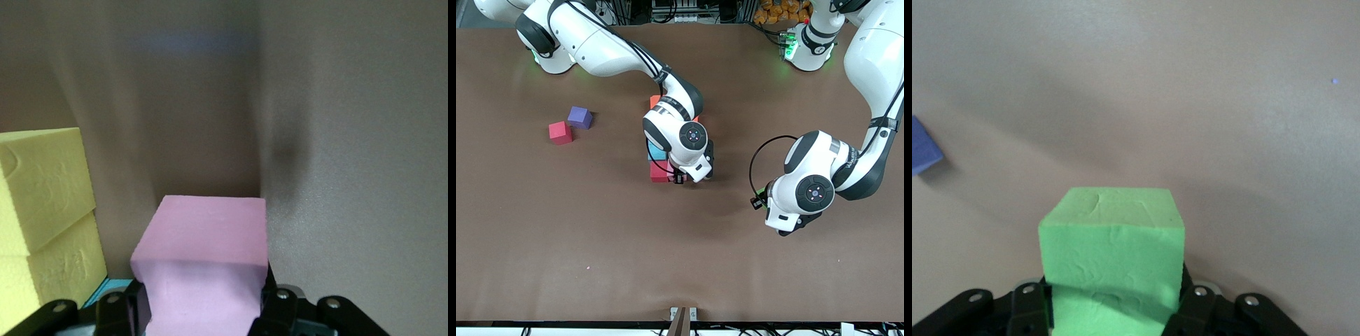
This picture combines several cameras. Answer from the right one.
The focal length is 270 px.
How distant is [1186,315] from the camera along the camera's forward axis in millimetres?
93

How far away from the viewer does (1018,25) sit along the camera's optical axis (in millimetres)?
269

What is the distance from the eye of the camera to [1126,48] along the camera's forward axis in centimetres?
26.2

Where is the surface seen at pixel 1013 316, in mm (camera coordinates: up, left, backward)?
(-50, 42, -92)

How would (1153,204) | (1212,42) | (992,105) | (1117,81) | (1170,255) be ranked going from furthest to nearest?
(992,105) > (1117,81) > (1212,42) > (1153,204) > (1170,255)

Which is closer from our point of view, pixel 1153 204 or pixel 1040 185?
pixel 1153 204

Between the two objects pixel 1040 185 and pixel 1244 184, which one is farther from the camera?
pixel 1040 185

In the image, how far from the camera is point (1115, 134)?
11.58 inches

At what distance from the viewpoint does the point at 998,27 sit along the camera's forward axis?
0.27m

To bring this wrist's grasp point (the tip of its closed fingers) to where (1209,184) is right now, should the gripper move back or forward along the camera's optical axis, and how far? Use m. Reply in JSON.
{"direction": "forward", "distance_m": 0.133}

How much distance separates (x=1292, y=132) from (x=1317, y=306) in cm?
22.6

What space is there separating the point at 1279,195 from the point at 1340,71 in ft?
0.42

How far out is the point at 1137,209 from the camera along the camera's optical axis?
0.12 metres

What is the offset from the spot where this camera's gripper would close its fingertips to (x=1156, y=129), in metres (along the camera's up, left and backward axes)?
(0.106, -0.030, -0.121)

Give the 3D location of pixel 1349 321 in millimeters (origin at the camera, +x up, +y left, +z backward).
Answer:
(-185, -260, -333)

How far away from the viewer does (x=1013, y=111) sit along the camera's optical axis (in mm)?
302

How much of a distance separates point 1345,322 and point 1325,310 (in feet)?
0.10

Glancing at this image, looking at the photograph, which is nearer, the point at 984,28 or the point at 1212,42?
the point at 1212,42

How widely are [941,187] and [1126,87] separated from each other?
0.28 meters

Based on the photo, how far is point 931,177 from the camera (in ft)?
1.15

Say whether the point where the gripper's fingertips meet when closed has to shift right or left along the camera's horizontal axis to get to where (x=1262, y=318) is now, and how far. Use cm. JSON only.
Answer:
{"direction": "right", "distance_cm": 5.4}

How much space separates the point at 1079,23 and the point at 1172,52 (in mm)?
94

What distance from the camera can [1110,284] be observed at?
114mm

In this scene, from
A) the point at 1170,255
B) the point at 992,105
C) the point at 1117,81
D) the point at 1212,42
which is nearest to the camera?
the point at 1170,255

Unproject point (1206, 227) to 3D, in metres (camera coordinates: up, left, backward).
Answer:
(-0.067, -0.080, -0.317)

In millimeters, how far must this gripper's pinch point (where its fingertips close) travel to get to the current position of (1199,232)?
177
